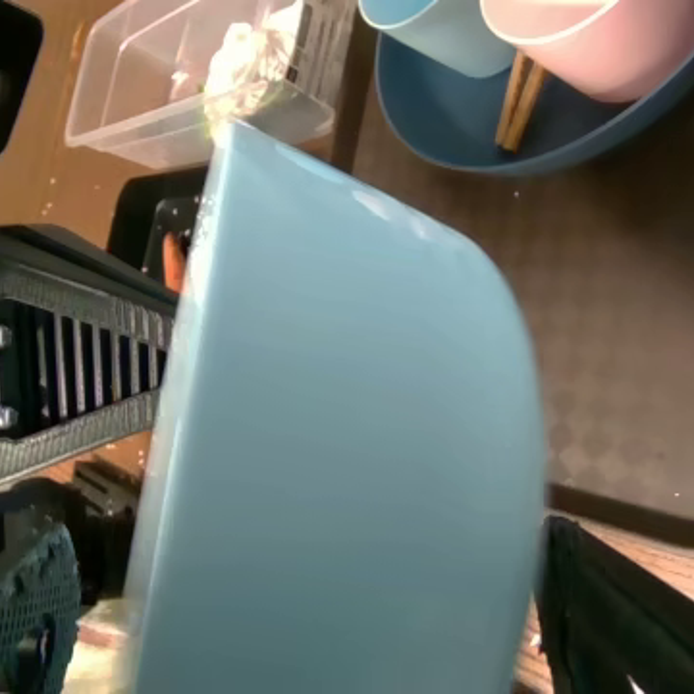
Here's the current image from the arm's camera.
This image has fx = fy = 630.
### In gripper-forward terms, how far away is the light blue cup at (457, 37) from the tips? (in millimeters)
293 millimeters

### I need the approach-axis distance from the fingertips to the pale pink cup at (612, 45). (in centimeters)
21.3 centimeters

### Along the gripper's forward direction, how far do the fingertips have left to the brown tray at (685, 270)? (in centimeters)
19.5 centimeters

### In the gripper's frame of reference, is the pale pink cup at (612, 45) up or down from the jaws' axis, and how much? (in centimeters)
up 7.7 centimeters

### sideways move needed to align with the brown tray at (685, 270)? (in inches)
right 6.9 inches

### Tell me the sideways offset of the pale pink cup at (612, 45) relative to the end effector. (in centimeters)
right 13.1 centimeters

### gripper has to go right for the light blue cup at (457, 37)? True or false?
true

